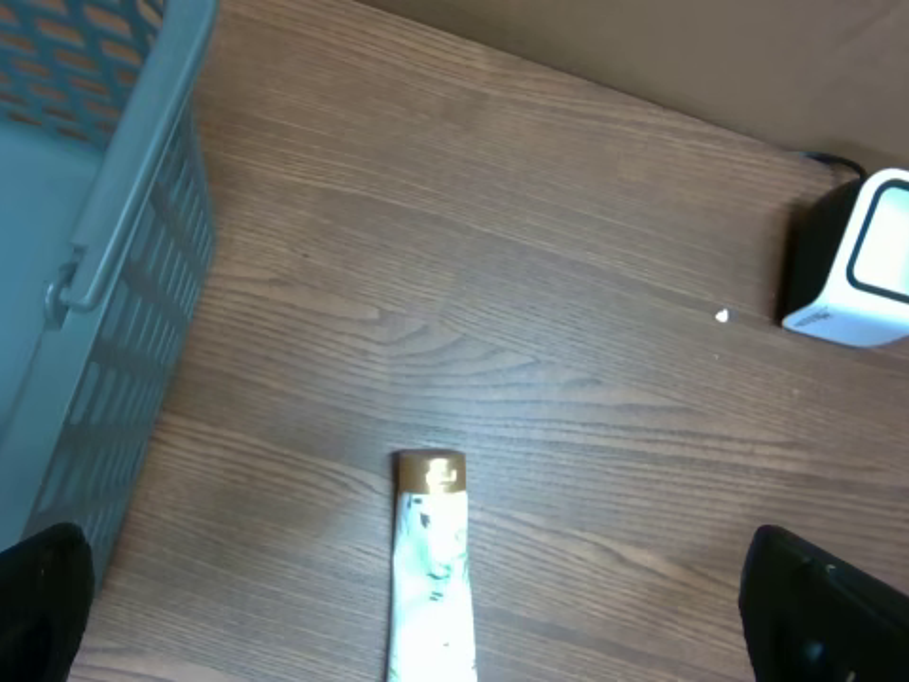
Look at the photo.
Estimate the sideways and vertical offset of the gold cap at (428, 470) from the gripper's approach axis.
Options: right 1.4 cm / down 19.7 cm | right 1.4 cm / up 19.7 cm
right 1.4 cm / down 19.7 cm
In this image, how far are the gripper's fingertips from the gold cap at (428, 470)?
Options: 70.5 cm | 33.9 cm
33.9 cm
